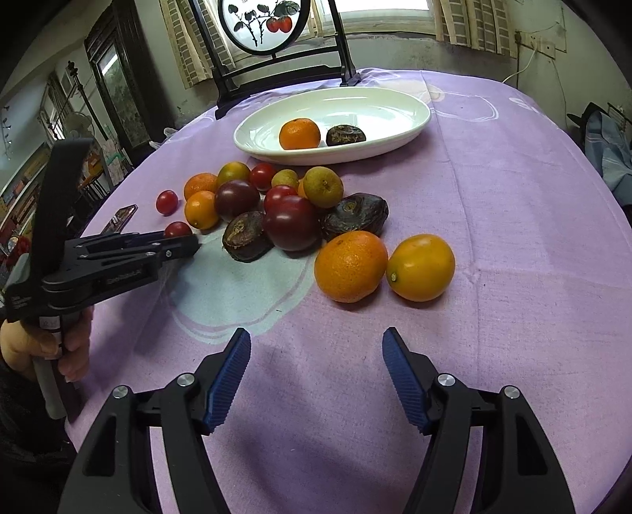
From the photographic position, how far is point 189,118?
123.2cm

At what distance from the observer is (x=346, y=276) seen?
0.121 m

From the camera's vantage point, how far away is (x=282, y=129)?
230mm

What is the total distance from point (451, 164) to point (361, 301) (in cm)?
17.3

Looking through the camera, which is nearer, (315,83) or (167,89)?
(315,83)

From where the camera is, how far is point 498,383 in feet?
0.296

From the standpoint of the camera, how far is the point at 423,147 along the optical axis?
22.4 centimetres

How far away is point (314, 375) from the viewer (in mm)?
121

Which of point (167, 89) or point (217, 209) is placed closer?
point (217, 209)

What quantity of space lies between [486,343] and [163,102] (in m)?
1.897

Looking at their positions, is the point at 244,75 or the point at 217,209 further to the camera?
the point at 244,75

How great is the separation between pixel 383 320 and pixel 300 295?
0.054 meters

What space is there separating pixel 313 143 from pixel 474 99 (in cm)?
33.4

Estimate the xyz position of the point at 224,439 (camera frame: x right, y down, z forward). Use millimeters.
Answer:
(-52, 96, 105)

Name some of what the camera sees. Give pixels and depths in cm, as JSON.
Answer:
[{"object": "mandarin", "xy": [350, 265], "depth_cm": 12.0}]

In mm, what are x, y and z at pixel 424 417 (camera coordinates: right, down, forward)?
(33, 46, 60)

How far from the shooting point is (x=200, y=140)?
0.402 m

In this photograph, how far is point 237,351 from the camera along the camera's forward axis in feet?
0.317
